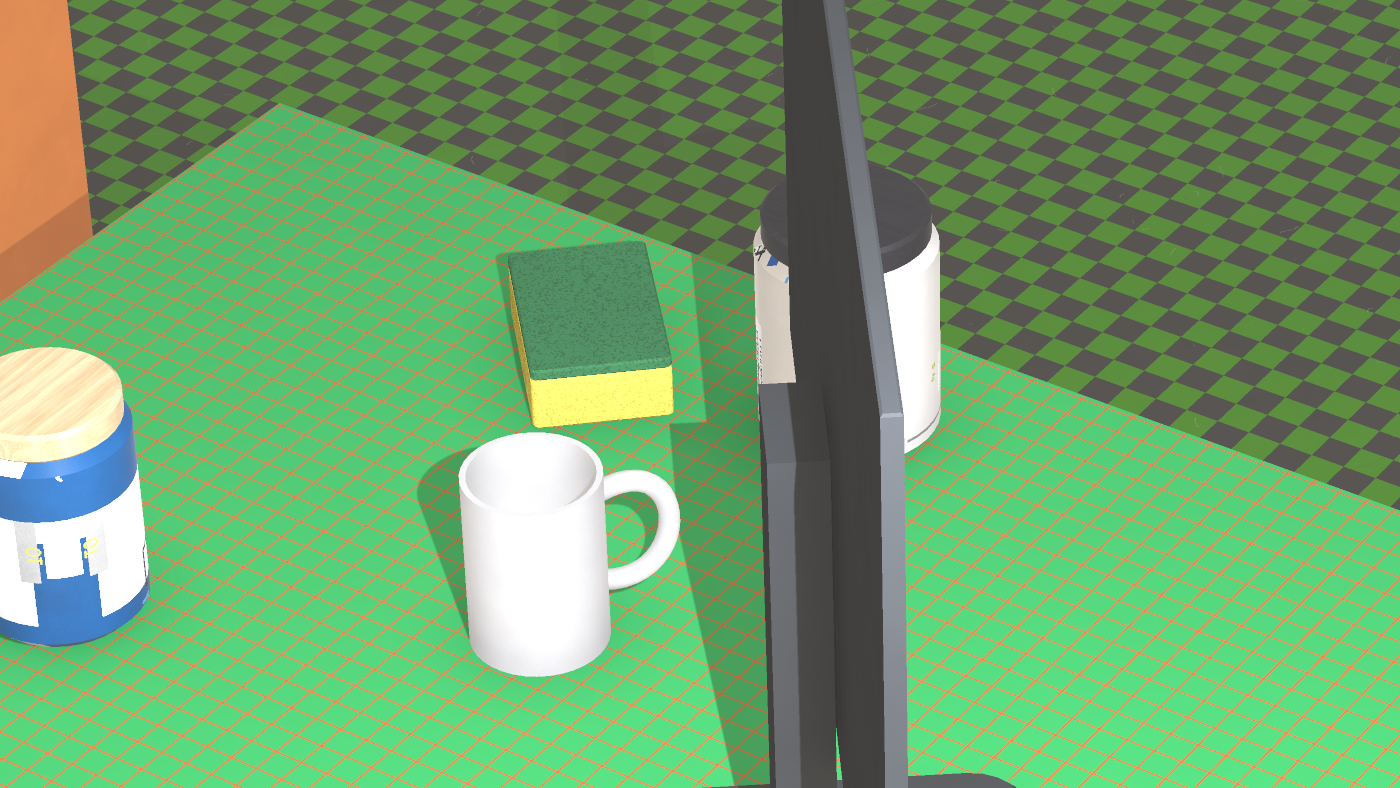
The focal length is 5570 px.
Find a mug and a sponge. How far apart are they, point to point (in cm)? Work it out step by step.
Mug: at (547, 550), depth ≈ 249.6 cm
Sponge: at (590, 334), depth ≈ 270.0 cm
Difference across the image ≈ 10.0 cm
Depth difference = 270.0 - 249.6 = 20.4 cm
Straight-line distance = √(difference across the image² + depth difference²) = √(10.0² + 20.4²) = 22.7 cm
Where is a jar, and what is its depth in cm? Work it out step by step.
Pixel: (67, 500)
Edge pixels: (74, 644), (75, 350)
Apparent size = √((75 - 74)² + (644 - 350)²) = 294 px
Actual size ≈ 13.5 cm
Depth = focal length · actual size / apparent size = 5570 · 13.5 / 294 = 255.8 cm
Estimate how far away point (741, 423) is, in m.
2.695
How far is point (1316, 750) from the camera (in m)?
2.475
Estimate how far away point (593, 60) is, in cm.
440.3
